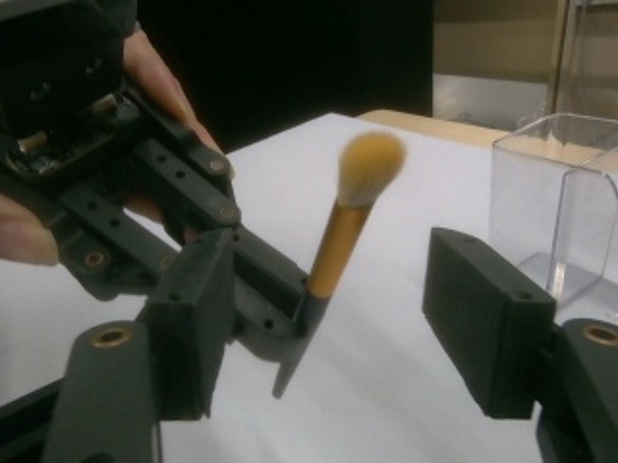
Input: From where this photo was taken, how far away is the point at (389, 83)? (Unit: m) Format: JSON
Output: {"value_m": 1.312}
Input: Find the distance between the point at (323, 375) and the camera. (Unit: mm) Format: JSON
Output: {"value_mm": 248}
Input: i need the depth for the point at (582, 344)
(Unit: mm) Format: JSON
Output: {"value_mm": 63}
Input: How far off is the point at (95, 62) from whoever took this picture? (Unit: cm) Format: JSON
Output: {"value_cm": 13.1}
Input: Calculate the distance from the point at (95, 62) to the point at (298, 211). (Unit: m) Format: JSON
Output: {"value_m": 0.295}
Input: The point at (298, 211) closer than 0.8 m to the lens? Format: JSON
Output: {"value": true}
